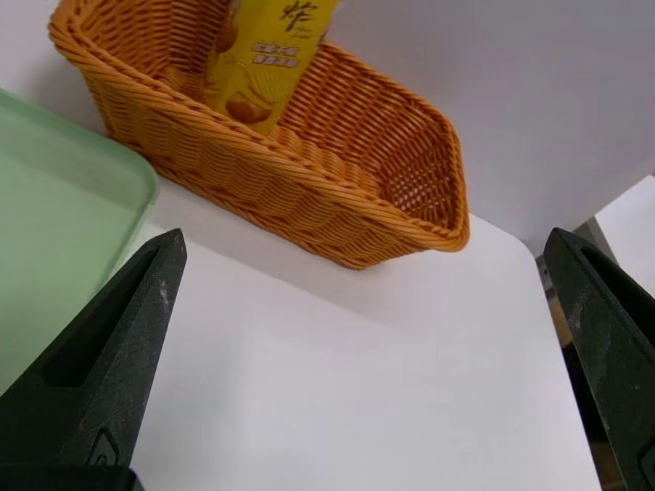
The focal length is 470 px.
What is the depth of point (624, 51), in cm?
39.7
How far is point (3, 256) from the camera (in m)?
0.251
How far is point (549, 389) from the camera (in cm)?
41.5
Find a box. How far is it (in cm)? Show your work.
Pixel: (268, 58)
Opposite edges: (224, 30), (305, 70)
Apparent size = √((305 - 224)² + (70 - 30)²) = 90 px
True size ≈ 5.9 cm
Depth = focal length · true size / apparent size = 470 · 5.9 / 90 = 30.8 cm
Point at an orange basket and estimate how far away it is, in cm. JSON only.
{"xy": [290, 182], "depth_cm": 30.0}
